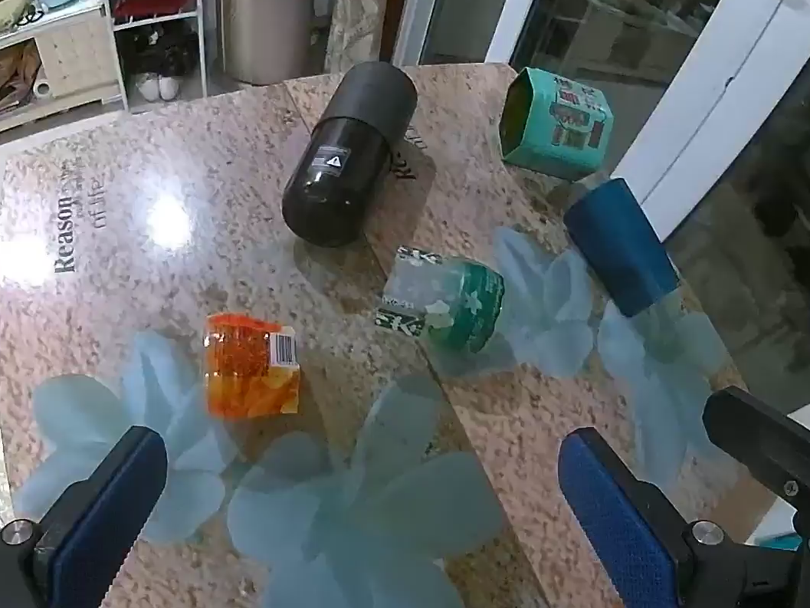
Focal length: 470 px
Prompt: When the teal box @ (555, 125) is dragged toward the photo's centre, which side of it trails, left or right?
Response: right

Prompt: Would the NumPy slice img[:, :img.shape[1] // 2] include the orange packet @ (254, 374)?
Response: yes

